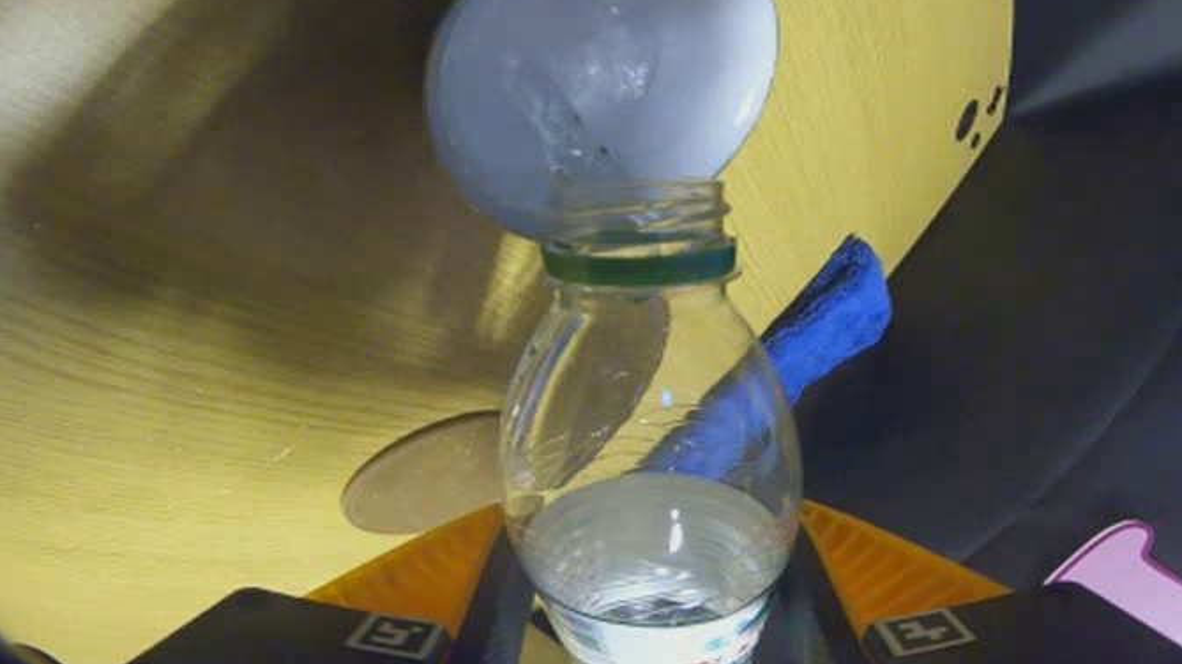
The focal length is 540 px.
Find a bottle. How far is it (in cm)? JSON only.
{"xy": [644, 421], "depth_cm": 9.6}
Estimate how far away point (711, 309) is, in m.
0.100
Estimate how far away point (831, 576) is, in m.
0.101
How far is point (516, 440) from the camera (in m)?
0.106
